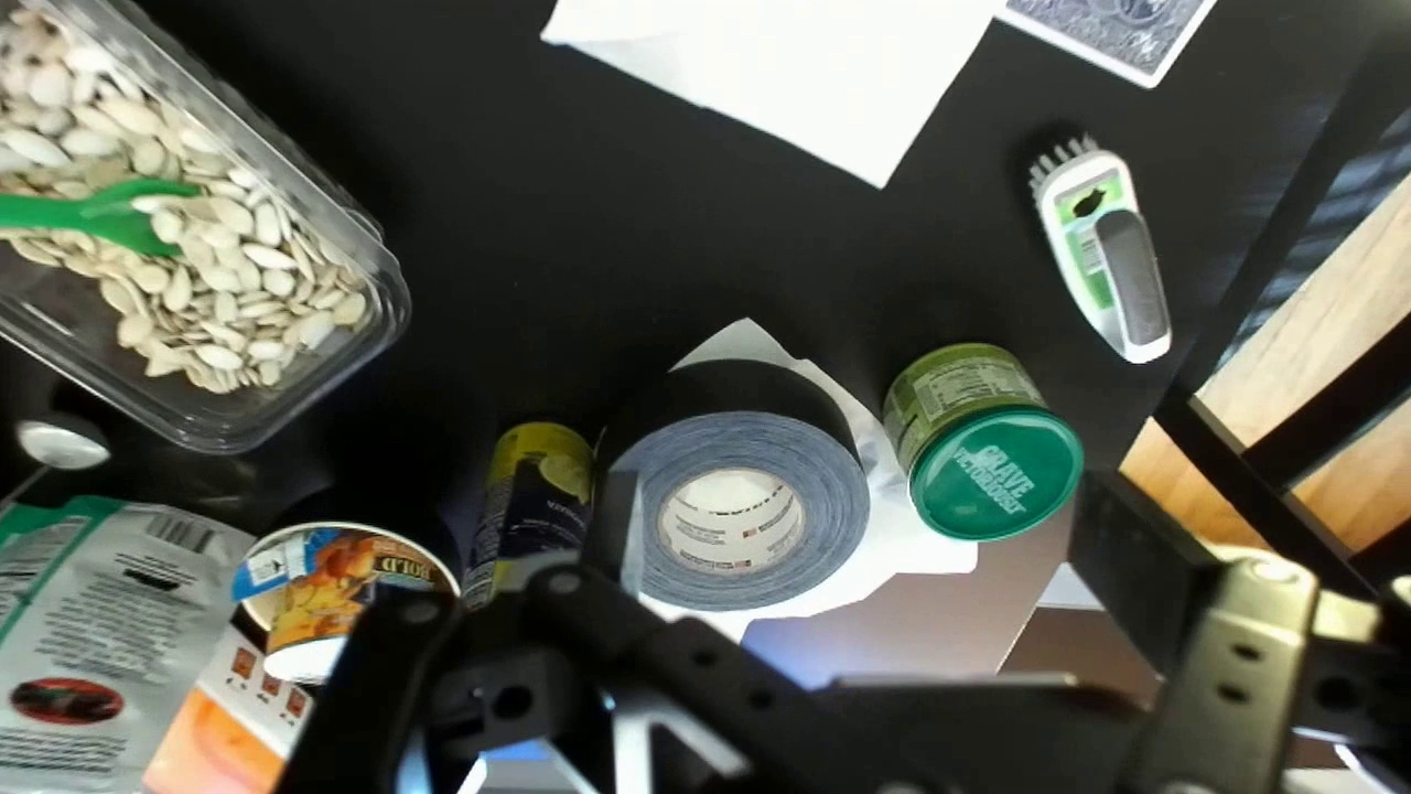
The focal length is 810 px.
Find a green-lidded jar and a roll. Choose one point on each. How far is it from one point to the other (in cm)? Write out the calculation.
Green-lidded jar: at (987, 448), depth ~ 38.7 cm
Roll: at (732, 437), depth ~ 40.7 cm
Offset in the image plane ~ 12.1 cm
Depth offset = 40.7 - 38.7 = 2.0 cm
Straight-line distance = sqrt(offset in the image plane**2 + depth offset**2) = sqrt(12.1**2 + 2.0**2) = 12.3 cm
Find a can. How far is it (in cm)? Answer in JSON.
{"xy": [531, 533], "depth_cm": 38.1}
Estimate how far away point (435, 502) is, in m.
0.490
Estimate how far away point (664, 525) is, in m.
0.447
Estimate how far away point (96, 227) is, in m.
0.311
